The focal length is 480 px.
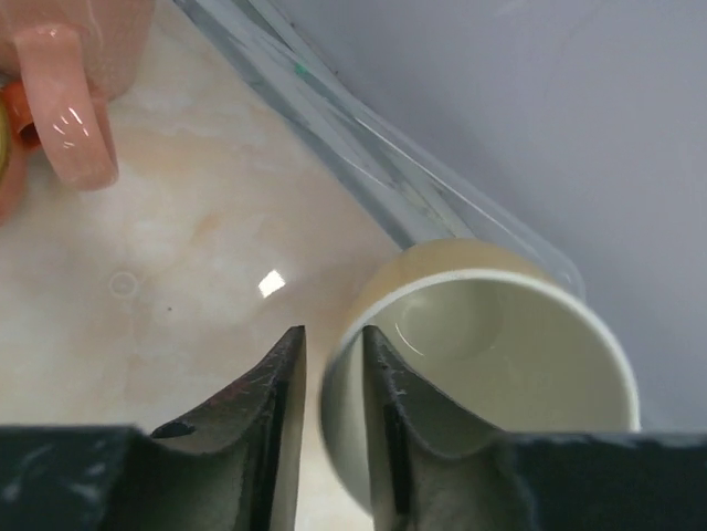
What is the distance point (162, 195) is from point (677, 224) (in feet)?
0.695

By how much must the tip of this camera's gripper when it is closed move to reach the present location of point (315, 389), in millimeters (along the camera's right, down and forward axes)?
(-11, 34, 66)

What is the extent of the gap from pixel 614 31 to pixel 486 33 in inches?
1.95

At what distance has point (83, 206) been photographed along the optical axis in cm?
19.4

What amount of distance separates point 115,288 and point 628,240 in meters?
0.221

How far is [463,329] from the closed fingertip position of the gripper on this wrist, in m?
0.062

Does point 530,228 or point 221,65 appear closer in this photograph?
point 221,65

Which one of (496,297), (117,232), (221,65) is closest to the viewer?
(496,297)

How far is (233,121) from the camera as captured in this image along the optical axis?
218 millimetres

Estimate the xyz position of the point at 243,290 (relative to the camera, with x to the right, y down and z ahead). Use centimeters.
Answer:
(-4.8, 1.1, 21.0)

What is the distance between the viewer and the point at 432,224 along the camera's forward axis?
239 mm

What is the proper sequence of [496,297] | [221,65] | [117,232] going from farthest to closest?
[221,65] → [117,232] → [496,297]

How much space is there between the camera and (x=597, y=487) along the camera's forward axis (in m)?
0.031

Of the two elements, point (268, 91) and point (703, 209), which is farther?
point (268, 91)

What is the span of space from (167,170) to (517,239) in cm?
17.3

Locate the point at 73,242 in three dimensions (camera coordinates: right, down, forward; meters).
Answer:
(-0.114, -0.009, 0.191)

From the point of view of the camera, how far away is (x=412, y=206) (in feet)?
0.779

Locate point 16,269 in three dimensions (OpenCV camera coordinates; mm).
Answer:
(-132, 2, 184)

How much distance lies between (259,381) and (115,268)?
5.01 inches

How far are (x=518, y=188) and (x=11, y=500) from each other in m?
0.235

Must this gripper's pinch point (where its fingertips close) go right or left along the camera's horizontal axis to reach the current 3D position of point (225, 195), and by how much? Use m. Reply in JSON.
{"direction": "left", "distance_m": 0.051}

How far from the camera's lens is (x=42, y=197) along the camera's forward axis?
0.621ft

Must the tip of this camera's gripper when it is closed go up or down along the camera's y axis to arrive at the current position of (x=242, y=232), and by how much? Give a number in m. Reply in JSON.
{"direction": "up", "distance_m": 0.036}

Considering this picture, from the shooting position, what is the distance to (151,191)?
203 millimetres

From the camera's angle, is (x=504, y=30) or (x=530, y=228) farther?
(x=530, y=228)

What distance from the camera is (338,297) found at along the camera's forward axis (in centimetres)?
22.3

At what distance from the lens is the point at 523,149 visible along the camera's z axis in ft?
0.710
